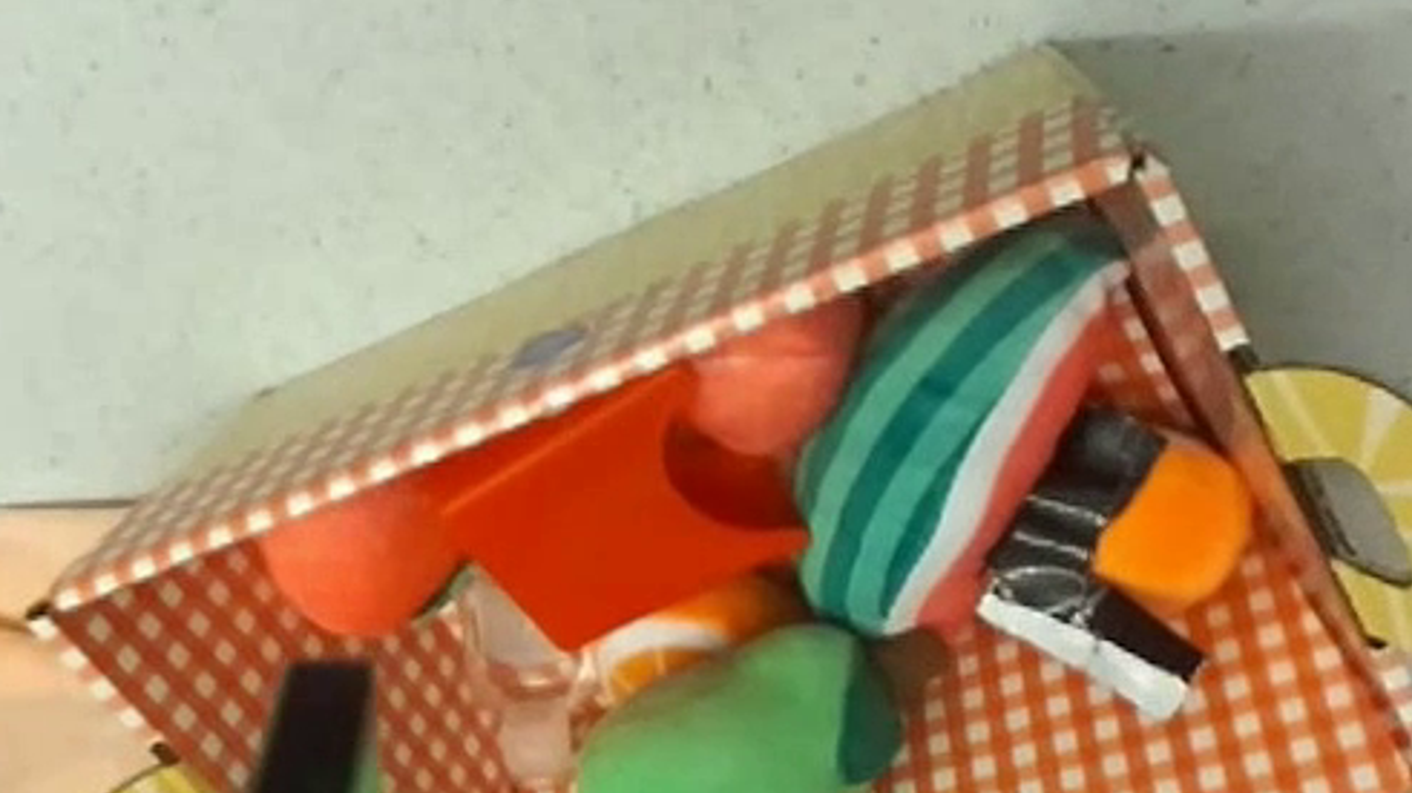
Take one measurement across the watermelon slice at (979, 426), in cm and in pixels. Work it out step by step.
Physical size ≈ 4.6 cm
Endpoints: (866, 356), (1042, 465)
Size in pixels = sqrt((1042 - 866)^2 + (465 - 356)^2) = 207 px
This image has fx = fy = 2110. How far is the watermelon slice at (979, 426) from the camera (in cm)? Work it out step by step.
Distance = focal length * physical size / size in pixels = 2110 * 4.6 / 207 = 46.9 cm
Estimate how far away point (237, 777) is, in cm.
51.0
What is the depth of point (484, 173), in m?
0.509
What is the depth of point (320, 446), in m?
0.473
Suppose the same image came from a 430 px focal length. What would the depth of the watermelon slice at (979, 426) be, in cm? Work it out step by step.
Distance = focal length * physical size / size in pixels = 430 * 4.6 / 207 = 9.6 cm
